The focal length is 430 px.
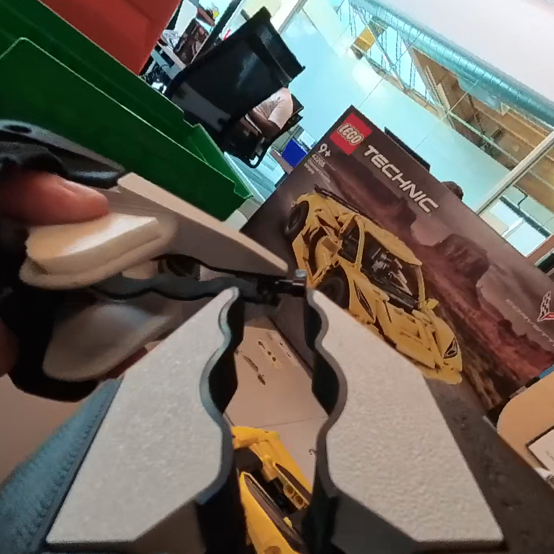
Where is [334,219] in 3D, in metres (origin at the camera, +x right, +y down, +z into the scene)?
(0.072, -0.062, 0.555)

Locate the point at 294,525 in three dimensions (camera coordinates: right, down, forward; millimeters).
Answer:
(9, 129, 200)

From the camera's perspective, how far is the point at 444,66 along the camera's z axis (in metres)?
4.734

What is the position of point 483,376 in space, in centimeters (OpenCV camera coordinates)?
(22.2, 11.3, 44.7)

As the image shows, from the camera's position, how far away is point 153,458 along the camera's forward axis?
0.236 feet

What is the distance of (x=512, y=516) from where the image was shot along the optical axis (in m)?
0.061

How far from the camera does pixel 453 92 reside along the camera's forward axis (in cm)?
462.3

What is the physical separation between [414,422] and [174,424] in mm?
47

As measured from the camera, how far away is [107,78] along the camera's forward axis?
0.610 meters

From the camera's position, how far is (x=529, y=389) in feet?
1.352

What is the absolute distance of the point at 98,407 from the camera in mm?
84

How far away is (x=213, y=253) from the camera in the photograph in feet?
0.498

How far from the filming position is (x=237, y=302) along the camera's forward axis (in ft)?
0.417
